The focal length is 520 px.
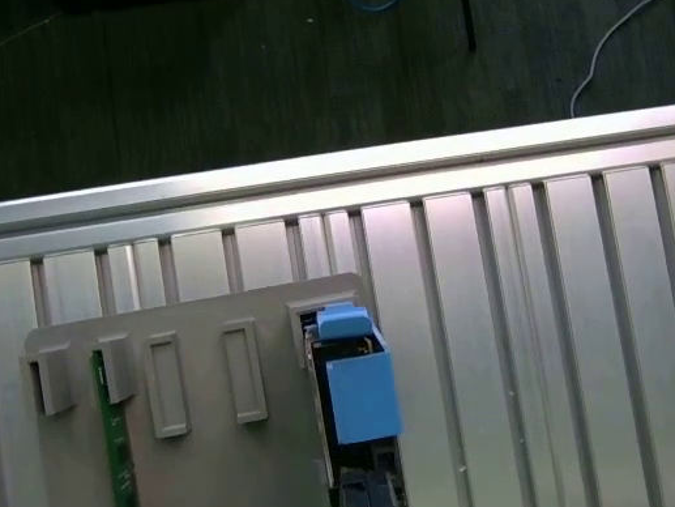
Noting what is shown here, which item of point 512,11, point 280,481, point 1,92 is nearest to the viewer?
point 280,481

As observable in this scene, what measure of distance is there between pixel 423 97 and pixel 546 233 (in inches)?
36.50

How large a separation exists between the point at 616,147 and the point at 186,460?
1.108ft

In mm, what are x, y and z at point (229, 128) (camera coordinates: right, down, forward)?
(-242, -277, 1156)

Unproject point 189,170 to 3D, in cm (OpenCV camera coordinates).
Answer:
(-32.6, -18.2, 114.2)

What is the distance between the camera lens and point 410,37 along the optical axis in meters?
1.208

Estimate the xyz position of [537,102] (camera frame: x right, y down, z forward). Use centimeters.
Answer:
(46.4, -35.0, 121.0)

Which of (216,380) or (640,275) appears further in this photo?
(640,275)

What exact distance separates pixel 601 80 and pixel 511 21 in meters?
0.254

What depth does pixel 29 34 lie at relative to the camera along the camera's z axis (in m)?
1.157

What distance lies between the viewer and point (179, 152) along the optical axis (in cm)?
114.5

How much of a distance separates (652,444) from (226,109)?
1.050m

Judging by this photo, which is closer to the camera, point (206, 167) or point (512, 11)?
point (206, 167)

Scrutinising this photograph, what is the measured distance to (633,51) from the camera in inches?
48.94

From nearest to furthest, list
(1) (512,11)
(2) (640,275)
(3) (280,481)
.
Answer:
(3) (280,481)
(2) (640,275)
(1) (512,11)

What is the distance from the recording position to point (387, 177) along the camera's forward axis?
13.14 inches

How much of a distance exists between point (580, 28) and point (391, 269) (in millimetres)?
1199

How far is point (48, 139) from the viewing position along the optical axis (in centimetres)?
113.7

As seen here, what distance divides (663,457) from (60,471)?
0.370 metres

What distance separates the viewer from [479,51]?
3.991 ft

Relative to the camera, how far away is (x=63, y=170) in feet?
3.709

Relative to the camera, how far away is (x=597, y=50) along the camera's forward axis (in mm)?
1238
